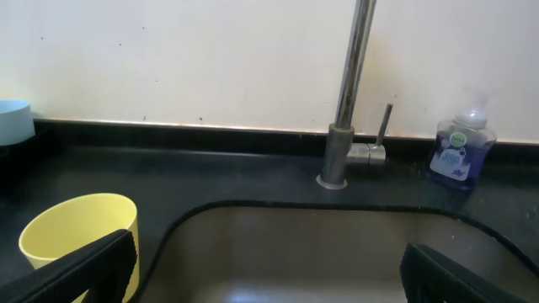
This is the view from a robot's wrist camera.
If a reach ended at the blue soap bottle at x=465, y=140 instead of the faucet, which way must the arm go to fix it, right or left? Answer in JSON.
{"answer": "left"}
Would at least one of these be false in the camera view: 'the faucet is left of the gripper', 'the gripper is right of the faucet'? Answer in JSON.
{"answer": "yes"}
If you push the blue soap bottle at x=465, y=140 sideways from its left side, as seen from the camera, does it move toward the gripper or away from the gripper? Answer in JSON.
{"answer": "away from the gripper"}
